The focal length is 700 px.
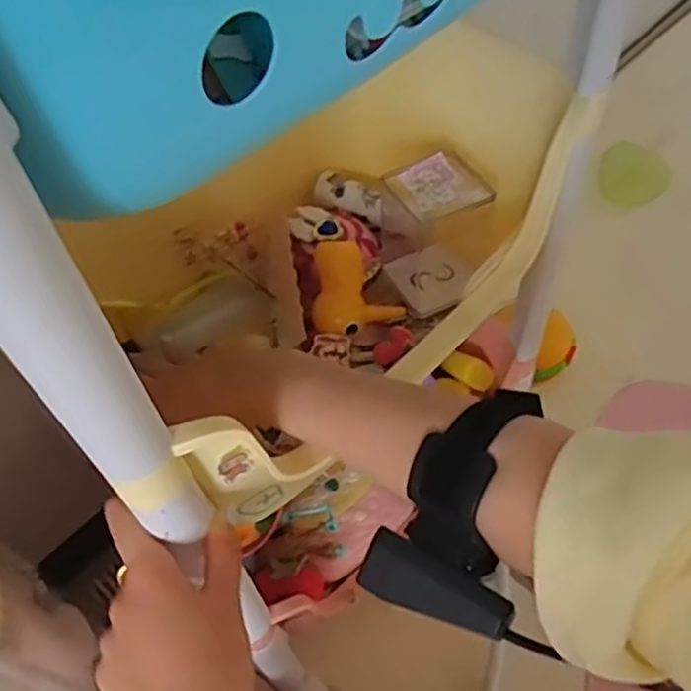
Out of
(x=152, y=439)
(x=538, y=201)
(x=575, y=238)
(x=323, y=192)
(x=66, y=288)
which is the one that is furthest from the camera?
(x=575, y=238)

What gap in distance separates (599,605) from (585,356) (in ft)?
3.205

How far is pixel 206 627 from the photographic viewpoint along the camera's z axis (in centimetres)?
32.3

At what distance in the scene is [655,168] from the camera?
3.744ft

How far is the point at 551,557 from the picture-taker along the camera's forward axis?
0.256m

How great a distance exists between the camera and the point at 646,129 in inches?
46.15

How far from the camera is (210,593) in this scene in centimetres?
33.7

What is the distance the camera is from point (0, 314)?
20.8 centimetres

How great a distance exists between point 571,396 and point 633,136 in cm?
45.2

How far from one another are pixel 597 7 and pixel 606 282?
2.674 feet

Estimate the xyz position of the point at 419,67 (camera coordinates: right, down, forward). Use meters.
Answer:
(0.058, -0.219, 0.552)

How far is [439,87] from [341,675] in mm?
600

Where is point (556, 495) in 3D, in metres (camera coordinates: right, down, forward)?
(0.078, 0.056, 0.261)

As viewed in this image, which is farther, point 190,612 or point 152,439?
point 190,612

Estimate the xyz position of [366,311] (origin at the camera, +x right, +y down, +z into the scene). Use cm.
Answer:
(1.7, -2.7, 55.6)

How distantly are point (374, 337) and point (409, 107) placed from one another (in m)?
0.199

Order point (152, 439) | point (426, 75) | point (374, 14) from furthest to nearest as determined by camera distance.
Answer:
point (426, 75), point (152, 439), point (374, 14)

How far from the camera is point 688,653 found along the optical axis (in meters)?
0.233

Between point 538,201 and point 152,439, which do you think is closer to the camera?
point 152,439

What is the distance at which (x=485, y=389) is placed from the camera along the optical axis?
0.707 meters

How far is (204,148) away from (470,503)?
0.590 feet

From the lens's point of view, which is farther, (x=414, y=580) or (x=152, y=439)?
(x=414, y=580)

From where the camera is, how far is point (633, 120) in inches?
46.39
